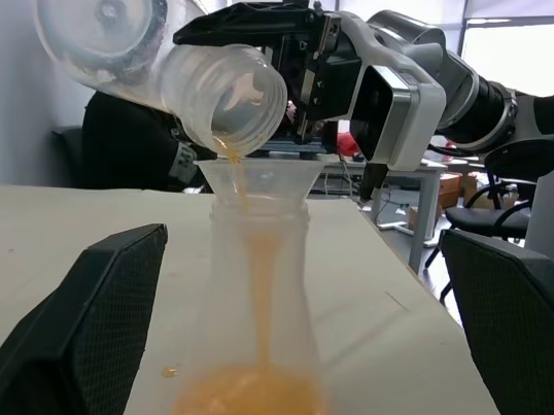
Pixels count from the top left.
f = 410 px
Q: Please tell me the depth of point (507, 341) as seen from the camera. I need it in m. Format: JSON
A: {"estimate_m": 0.073}
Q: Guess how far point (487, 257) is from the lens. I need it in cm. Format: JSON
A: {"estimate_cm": 8.0}
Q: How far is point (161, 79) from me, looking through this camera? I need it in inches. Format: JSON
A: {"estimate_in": 8.4}
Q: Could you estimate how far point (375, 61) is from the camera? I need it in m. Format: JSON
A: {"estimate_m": 0.208}
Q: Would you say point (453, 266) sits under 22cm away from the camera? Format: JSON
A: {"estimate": true}
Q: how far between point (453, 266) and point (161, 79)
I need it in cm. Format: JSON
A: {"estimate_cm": 17.6}
